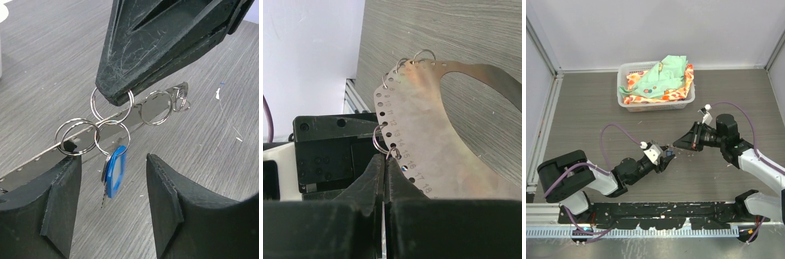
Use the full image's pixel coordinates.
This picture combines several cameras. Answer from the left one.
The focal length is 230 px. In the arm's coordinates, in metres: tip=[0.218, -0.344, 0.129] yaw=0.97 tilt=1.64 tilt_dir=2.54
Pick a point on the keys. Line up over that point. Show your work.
Keys: pixel (115, 171)
Spot straight below the gripper: (113, 158)
Gap right in the image: about 0.002 m
Gap up in the image: about -0.022 m
Image right, in the arm's axes = (cos(yaw), sin(yaw)) = (cos(0.97), sin(0.97)) = (0.565, 0.825)
Image up, in the arm's axes = (-sin(yaw), cos(yaw)) = (-0.825, 0.565)
Move = gap right * image right + gap up * image up = 0.002 * (0.565, 0.825) + (-0.022) * (-0.825, 0.565) = (0.019, -0.011) m
Target = tip + move = (0.218, -0.344) + (0.019, -0.011) = (0.237, -0.355) m
Distance to move = sqrt(0.019^2 + (-0.011)^2) = 0.022 m
Already lined up (within 0.02 m)? 0.022 >= 0.02, so no
